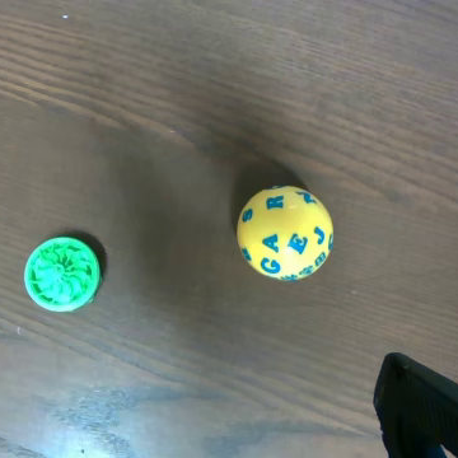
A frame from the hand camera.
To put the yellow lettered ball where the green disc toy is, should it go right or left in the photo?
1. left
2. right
1
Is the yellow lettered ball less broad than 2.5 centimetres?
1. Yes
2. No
2
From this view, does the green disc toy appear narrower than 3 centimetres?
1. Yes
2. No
2
